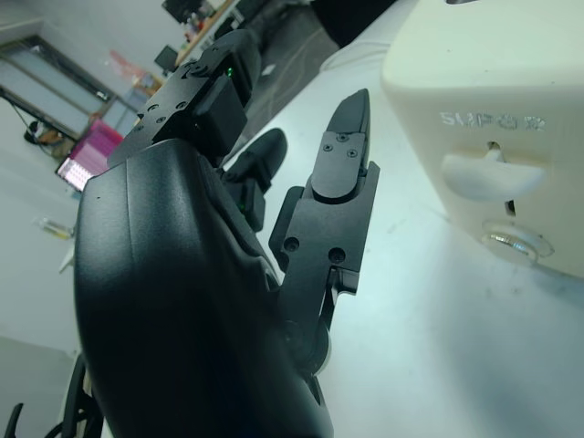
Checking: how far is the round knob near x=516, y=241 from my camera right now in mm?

133 mm

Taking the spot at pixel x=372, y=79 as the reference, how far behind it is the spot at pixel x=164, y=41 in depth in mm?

3020 mm

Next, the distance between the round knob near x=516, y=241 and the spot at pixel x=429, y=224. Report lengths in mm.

85 mm

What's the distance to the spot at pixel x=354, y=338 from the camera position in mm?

213 mm

